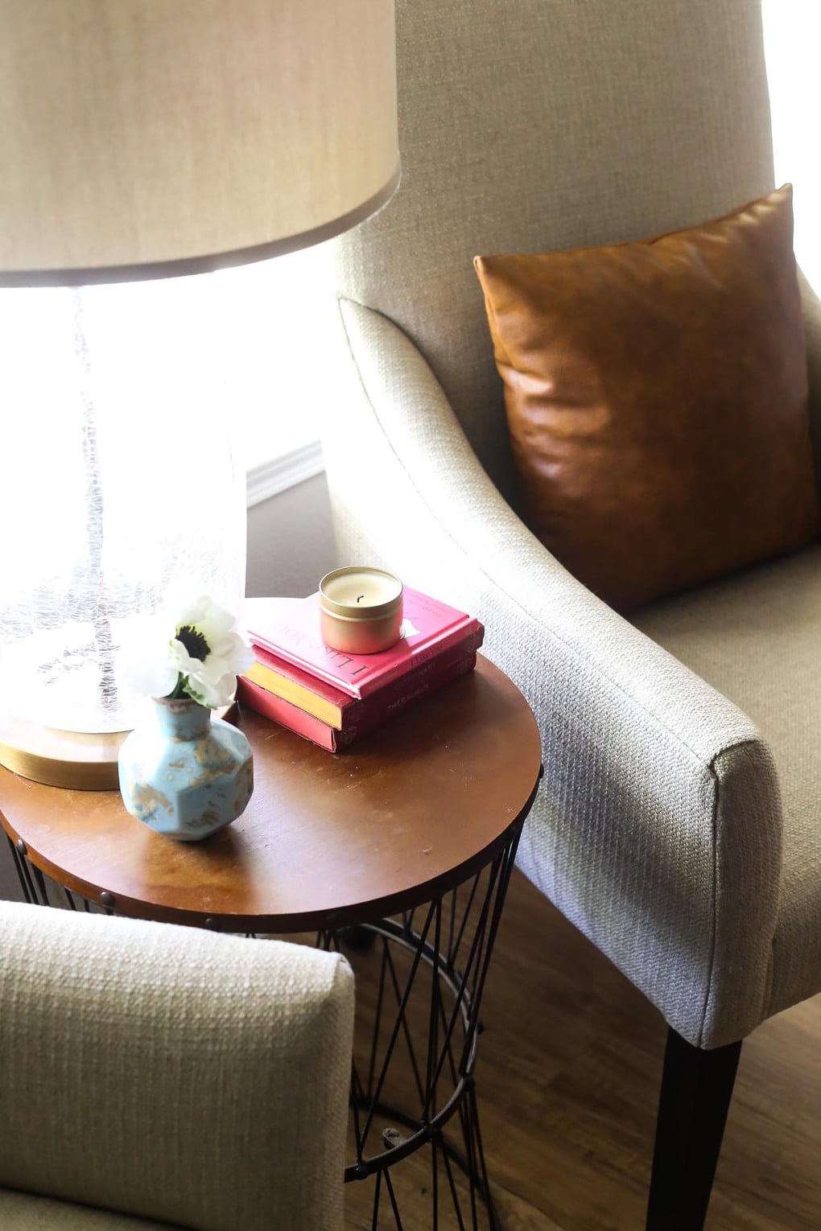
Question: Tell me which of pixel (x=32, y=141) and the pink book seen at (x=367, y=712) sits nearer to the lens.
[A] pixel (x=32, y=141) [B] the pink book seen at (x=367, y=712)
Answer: A

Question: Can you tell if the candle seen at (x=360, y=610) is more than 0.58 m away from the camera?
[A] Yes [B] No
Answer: A

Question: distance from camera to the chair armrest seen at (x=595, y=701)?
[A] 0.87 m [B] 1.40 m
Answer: B

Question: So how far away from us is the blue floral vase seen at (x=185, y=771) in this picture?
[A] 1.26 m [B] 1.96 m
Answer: A

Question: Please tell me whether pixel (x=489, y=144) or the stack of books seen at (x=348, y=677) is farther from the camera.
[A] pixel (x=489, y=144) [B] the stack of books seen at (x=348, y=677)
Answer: A

